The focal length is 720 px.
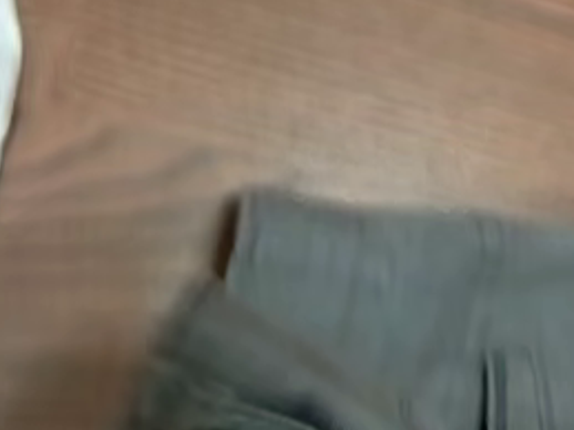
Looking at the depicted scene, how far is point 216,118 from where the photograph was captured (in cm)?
25.3

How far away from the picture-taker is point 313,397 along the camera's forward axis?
231 mm

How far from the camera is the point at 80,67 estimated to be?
0.25 meters

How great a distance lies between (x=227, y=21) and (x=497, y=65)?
0.342 feet

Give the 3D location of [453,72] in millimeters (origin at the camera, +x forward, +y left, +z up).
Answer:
(270, -64, 55)

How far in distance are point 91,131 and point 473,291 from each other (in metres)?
0.14

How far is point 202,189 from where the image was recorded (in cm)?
24.7

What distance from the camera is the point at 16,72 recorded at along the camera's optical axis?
238 mm

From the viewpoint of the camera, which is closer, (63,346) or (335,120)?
(63,346)

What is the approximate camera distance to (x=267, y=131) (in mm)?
255

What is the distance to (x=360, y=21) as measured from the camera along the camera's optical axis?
268 mm

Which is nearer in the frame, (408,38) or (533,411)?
(533,411)

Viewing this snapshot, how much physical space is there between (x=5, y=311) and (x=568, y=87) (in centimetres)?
21.8

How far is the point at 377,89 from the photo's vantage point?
26.4 centimetres

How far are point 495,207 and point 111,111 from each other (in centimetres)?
14.0

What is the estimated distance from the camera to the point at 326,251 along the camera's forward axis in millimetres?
241

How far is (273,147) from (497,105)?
8.9cm

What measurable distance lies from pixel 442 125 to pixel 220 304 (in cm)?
10.5

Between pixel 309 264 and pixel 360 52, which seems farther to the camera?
pixel 360 52

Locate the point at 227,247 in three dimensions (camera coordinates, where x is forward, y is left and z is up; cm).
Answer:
(24.5, 1.9, -1.1)

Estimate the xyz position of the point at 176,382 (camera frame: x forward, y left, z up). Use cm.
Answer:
(23.0, 3.4, -5.2)
